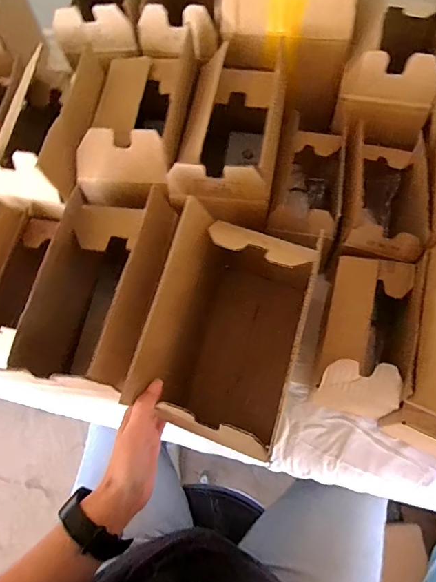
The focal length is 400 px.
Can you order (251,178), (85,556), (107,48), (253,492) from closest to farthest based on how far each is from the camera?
(85,556), (251,178), (107,48), (253,492)

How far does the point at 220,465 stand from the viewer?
1.169 meters

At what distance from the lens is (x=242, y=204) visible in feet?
1.701

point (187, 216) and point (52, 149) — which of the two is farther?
point (52, 149)

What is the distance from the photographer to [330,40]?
0.558 m

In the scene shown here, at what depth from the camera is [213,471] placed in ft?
3.859

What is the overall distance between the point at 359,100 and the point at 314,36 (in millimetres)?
113

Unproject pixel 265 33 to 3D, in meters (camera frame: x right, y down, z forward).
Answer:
(0.069, -0.372, 0.576)

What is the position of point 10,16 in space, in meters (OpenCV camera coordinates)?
(-0.399, -0.528, 0.773)

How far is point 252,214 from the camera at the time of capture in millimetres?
532

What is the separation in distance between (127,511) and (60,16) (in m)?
0.682

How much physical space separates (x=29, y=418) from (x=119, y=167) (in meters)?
1.018

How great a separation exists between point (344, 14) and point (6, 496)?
4.456ft

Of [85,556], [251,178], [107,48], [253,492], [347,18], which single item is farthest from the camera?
[253,492]

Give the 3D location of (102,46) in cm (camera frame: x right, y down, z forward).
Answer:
(-18.3, -38.7, 63.4)

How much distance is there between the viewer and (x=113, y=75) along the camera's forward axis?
0.622 meters

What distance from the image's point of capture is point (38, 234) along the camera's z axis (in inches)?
22.58

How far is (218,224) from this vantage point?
46.9 centimetres

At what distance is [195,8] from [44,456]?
127.9 centimetres

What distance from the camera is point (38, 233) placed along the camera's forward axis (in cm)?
57.4

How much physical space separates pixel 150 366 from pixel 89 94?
385 millimetres

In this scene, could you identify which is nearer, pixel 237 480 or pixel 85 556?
pixel 85 556

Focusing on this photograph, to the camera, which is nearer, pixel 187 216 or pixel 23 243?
pixel 187 216
